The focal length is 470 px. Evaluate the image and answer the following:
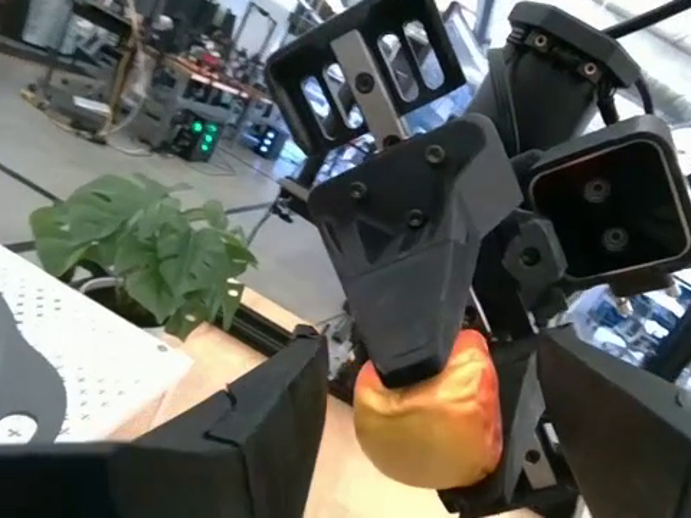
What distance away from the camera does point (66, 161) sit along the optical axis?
334.5 centimetres

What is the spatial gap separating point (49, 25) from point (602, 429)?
19.532 feet

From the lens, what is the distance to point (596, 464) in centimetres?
7.7

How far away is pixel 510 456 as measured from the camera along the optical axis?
0.097m

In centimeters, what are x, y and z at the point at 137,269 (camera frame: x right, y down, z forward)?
(-17.4, 0.9, 40.8)

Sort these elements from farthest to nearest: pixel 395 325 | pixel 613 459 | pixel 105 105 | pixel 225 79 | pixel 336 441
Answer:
1. pixel 225 79
2. pixel 105 105
3. pixel 336 441
4. pixel 395 325
5. pixel 613 459

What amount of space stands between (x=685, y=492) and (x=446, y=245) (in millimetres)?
68

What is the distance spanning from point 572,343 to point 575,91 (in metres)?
0.147

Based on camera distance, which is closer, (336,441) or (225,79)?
(336,441)

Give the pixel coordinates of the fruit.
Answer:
(428, 410)

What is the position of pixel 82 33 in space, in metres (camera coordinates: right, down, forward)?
(-2.494, -2.152, 4.675)

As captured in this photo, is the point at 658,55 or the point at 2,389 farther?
the point at 658,55

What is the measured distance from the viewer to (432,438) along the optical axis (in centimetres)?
8.6

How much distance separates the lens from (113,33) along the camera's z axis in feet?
14.995

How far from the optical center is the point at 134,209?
423 mm

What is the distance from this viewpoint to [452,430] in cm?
8.5

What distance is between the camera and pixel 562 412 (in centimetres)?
8.9

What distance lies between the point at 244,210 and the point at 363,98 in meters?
4.097
